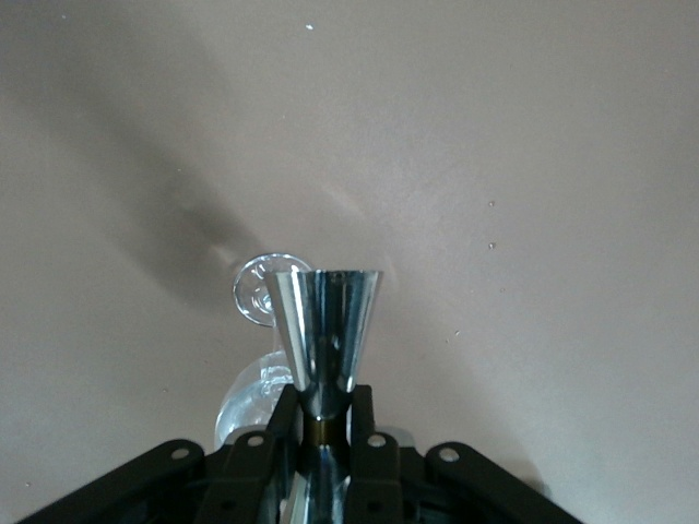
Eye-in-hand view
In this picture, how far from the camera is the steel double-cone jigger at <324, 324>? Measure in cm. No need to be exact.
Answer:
13 cm
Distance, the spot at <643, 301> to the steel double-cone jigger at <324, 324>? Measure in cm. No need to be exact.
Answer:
44 cm
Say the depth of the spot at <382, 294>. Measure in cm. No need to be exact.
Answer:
37 cm
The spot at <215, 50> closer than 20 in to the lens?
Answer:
Yes
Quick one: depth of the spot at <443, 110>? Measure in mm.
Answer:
304 mm
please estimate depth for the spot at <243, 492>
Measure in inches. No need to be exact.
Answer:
4 in
